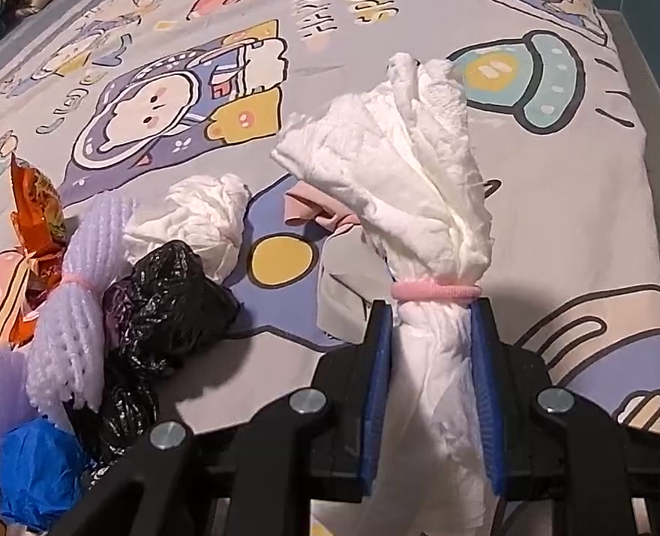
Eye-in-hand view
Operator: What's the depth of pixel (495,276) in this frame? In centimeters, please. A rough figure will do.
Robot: About 23 cm
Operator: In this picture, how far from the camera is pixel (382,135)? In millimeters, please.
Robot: About 127 mm
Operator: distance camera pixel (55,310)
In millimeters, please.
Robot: About 206 mm
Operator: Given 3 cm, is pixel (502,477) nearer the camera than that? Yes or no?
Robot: No
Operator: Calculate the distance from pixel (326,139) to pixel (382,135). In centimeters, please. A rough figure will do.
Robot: About 2 cm
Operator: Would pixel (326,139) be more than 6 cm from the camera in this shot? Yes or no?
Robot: Yes
